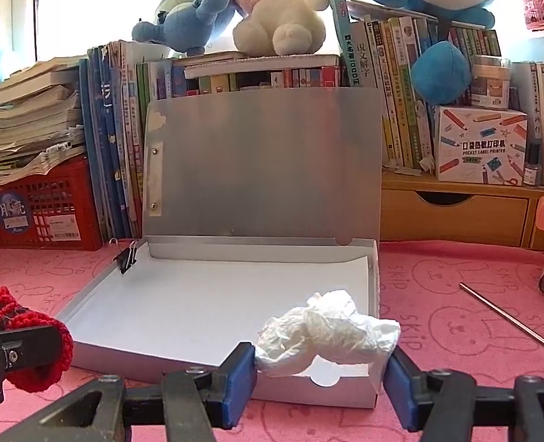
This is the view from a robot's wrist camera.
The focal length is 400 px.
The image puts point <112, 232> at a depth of 58.7 cm.
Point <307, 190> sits 48.7 cm from the camera.
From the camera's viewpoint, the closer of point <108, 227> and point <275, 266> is point <275, 266>.
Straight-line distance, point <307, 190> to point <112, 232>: 31.0 cm.
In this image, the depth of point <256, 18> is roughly 53.1 cm.
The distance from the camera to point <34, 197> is 57.5 cm.
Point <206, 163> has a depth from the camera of 51.9 cm.
